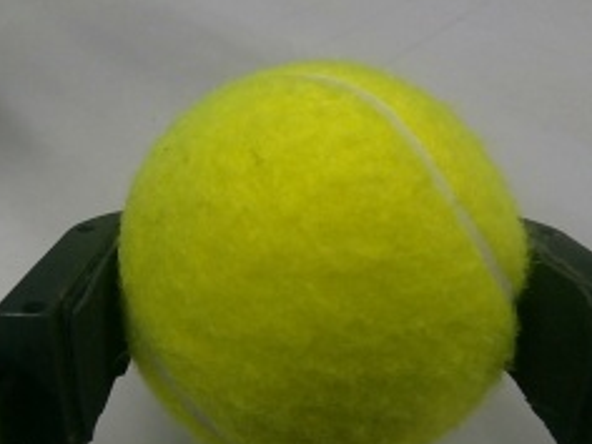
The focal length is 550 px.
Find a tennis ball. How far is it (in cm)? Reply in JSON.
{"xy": [322, 247], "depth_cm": 5.8}
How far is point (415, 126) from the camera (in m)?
0.064
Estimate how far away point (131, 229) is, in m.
0.069
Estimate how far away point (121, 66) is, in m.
0.230
